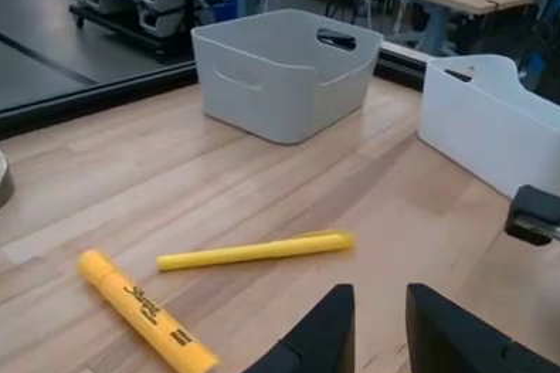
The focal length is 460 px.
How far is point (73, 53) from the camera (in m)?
2.894
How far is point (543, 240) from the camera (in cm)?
32.6
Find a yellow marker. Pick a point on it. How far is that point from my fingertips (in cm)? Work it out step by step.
Where the fingertips would meet: pixel (383, 309), depth ≈ 11.0 cm
Yellow marker: pixel (329, 240), depth ≈ 33.3 cm
Forward = object depth - fingertip depth = 33.3 - 11.0 = 22.3 cm
Right of the fingertips ≈ -1.8 cm
Down from the fingertips ≈ -1.1 cm
Straight-line distance = √(forward² + right² + down²) = √(22.3² + (-1.8)² + (-1.1)²) = 22.4 cm
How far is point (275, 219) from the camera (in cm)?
36.1
